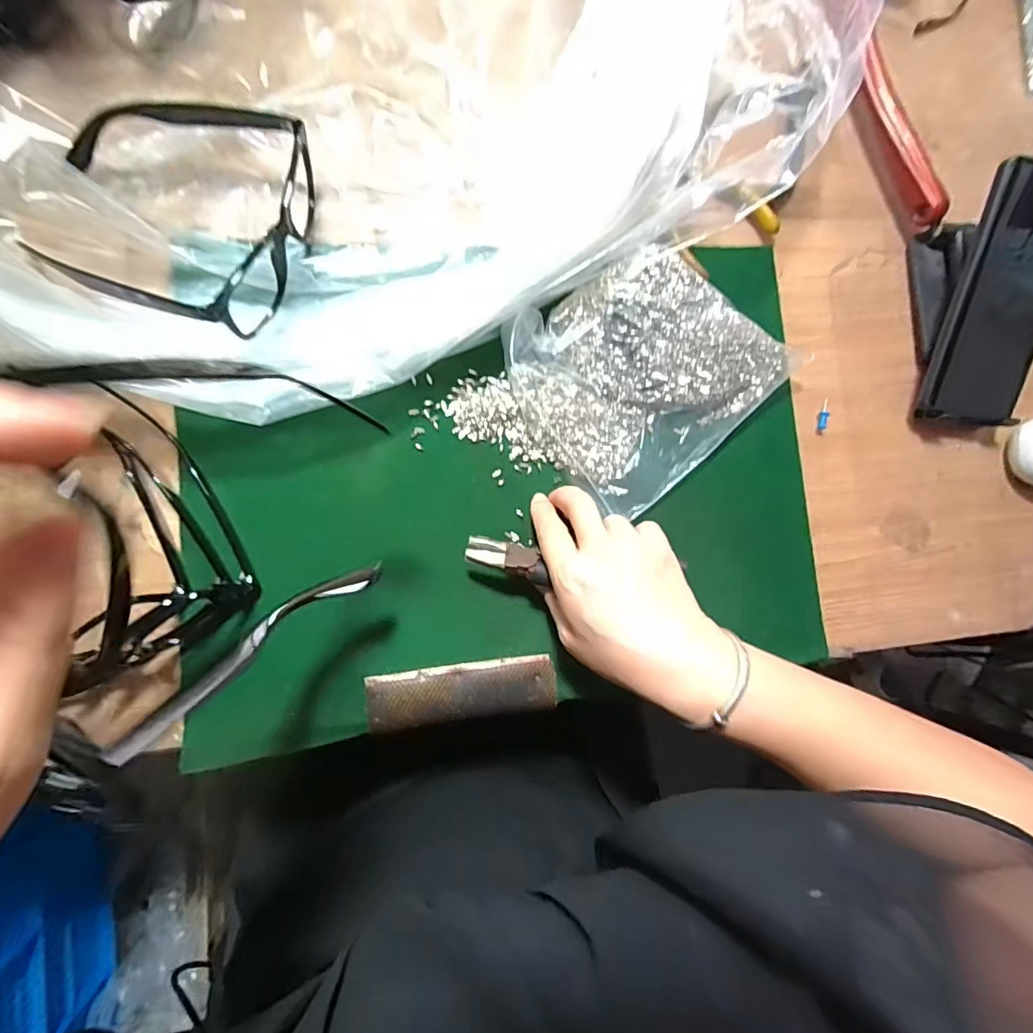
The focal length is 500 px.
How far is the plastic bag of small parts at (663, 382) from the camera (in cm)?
34.2
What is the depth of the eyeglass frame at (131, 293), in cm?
29.5
